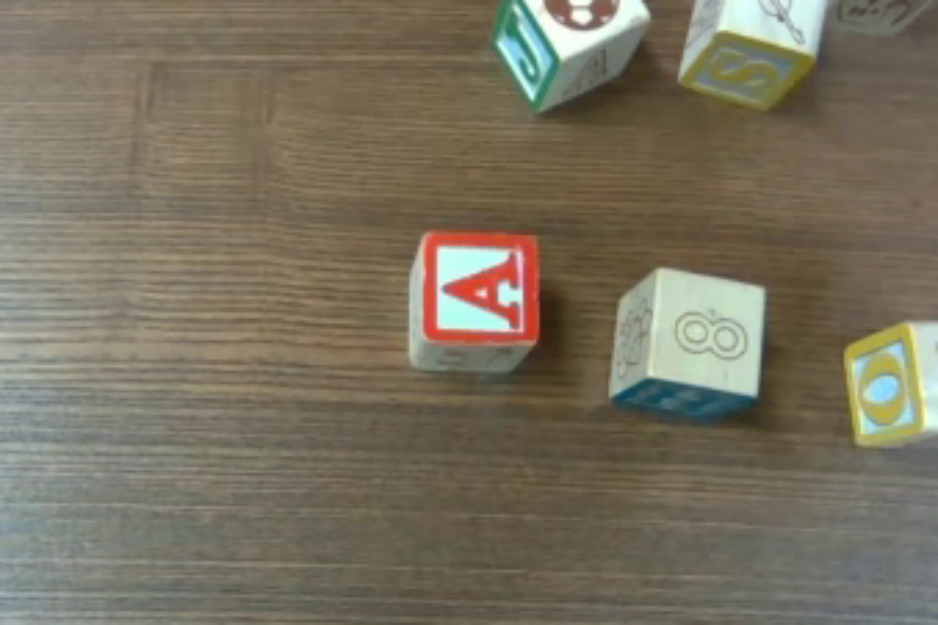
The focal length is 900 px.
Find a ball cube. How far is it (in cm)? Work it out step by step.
Pixel: (687, 371)
Edges: (618, 335), (758, 352)
Span in the image = sqrt((758 - 618)^2 + (352 - 335)^2) = 141 px
Physical span: about 3.5 cm
Distance from the camera = focal length * physical span / span in the image = 900 * 3.5 / 141 = 22.3 cm
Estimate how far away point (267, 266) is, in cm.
25.7
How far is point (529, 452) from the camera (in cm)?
25.0
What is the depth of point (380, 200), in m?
0.263
